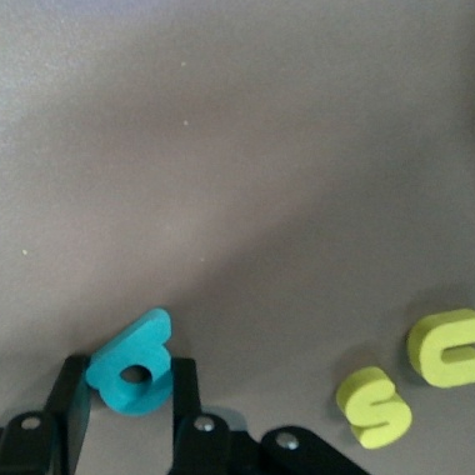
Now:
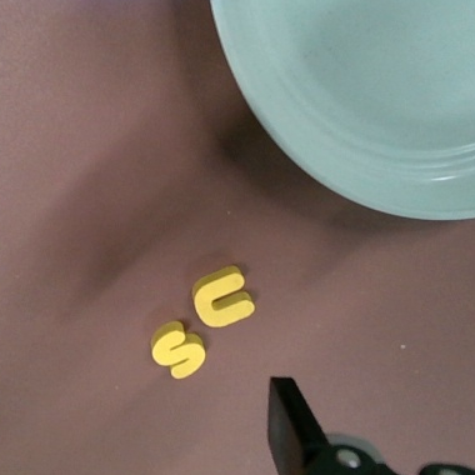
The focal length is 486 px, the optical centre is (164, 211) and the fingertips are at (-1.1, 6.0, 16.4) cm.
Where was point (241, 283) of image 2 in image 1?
out of view
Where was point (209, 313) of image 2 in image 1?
[434, 365]
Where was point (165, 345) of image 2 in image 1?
[366, 397]
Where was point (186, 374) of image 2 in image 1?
[380, 444]
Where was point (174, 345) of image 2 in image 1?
[376, 400]
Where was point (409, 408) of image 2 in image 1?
out of view
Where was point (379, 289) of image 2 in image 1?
out of view
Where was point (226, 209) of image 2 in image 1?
out of view
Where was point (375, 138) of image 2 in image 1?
out of view
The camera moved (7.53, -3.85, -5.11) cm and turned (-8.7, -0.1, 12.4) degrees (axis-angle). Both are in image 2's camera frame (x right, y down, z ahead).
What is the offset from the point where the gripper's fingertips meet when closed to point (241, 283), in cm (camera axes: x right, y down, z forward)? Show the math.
Same point in image 1: out of view, so can't triangulate
Estimated depth ≈ 20.9 cm
Right of the camera = (x - centre x) · depth / focal length = (241 - 164) · 20.9 / 486 = 3.3 cm
Down from the camera = (y - centre y) · depth / focal length = (283 - 211) · 20.9 / 486 = 3.1 cm
From the fingertips = (right, down, depth) - fingertips = (3.3, 3.1, 20.9) - (-1.1, 6.0, 16.4) = (4.4, -2.9, 4.5) cm
Is that point where the fingertips would close? no
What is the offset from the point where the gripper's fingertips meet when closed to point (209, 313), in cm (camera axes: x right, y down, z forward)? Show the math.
Same point in image 1: (434, 365)
Lens distortion: small
Without the rotation = (434, 365) rotated by (8.7, 0.1, -12.4) degrees = (446, 228)
Disparity in x = 446 - 209 = 237 px
Pixels from centre = 446 - 164 = 282 px
Depth = (focal length · move right - pixels from centre · move ahead) / disparity = (486 · 7.53 - 282 · (-5.11)) / 237 = (3659.58 - (-1441.02)) / 237 = 5100.6 / 237 = 21.5 cm
Right of the camera = (x - centre x) · depth / focal length = (209 - 164) · 21.5 / 486 = 2.0 cm
Down from the camera = (y - centre y) · depth / focal length = (313 - 211) · 21.5 / 486 = 4.5 cm
From the fingertips = (right, down, depth) - fingertips = (2.0, 4.5, 21.5) - (-1.1, 6.0, 16.4) = (3.1, -1.5, 5.1) cm
Is that point where the fingertips would close? no
